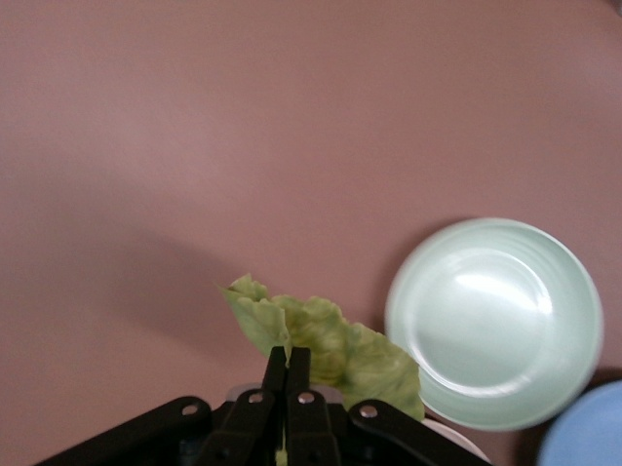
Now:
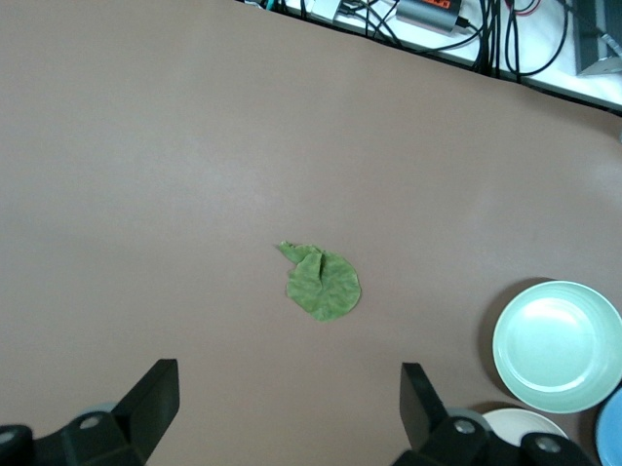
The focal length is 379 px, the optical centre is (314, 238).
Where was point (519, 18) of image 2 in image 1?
out of view
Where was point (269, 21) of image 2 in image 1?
out of view
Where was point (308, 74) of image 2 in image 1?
out of view
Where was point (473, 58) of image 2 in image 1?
out of view
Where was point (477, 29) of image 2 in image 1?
out of view
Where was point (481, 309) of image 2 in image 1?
[379, 262]
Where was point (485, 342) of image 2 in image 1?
[382, 314]
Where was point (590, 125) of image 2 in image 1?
out of view
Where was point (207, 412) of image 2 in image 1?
out of view
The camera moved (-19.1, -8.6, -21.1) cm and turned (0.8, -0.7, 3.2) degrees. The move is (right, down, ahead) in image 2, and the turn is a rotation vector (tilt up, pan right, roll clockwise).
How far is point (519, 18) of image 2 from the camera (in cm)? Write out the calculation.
In image 1: out of view, so can't triangulate
Depth ≈ 59.6 cm
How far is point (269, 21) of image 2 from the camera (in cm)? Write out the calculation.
In image 1: out of view, so can't triangulate
Depth ≈ 61.1 cm
